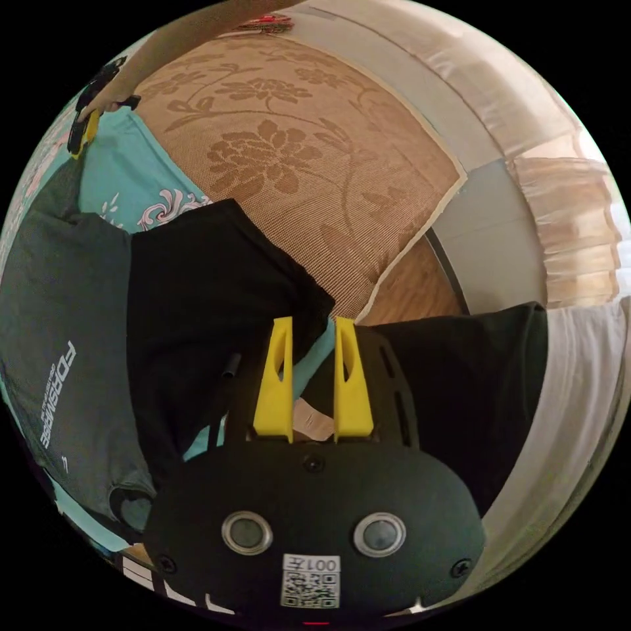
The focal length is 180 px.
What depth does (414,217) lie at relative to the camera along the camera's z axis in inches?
15.60

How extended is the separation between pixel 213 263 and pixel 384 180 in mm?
458

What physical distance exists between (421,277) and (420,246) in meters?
0.33

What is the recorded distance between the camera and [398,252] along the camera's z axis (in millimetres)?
350

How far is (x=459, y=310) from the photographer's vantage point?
1832 mm

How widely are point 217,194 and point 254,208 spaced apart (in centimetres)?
6.9

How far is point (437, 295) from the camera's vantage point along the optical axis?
1.62 metres

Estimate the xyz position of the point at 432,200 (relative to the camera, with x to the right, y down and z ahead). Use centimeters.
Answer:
(37.2, -39.5, 45.9)

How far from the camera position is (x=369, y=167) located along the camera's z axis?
37.1 centimetres

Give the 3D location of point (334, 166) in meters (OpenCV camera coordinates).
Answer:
(0.034, -0.349, 0.329)

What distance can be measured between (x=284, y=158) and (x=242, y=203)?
0.16 meters

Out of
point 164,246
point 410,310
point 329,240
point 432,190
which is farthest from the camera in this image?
point 410,310

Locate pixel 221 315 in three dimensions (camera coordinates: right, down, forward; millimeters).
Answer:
(-118, -7, 204)

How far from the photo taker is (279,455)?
0.05 metres

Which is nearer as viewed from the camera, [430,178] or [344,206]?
[344,206]

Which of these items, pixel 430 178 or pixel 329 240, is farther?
pixel 430 178

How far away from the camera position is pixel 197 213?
0.704ft

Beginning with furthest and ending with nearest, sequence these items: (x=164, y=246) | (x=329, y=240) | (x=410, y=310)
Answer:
(x=410, y=310)
(x=329, y=240)
(x=164, y=246)

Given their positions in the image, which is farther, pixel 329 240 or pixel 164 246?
pixel 329 240

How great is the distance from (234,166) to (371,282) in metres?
0.33

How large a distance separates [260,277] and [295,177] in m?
0.23

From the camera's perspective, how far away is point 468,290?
5.440 ft

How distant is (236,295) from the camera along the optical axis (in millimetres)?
216
